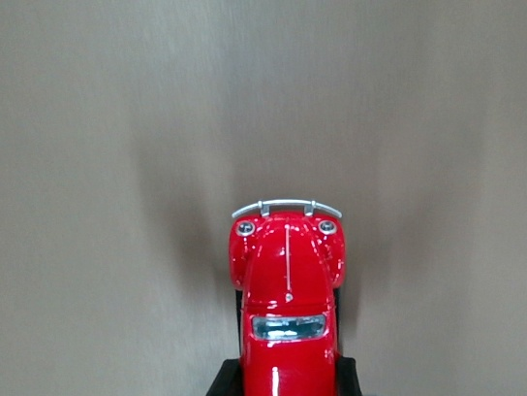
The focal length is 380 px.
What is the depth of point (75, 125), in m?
0.142
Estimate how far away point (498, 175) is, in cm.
16.4
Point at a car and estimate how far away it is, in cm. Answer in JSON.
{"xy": [287, 242], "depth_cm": 13.5}
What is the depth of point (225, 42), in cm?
14.0
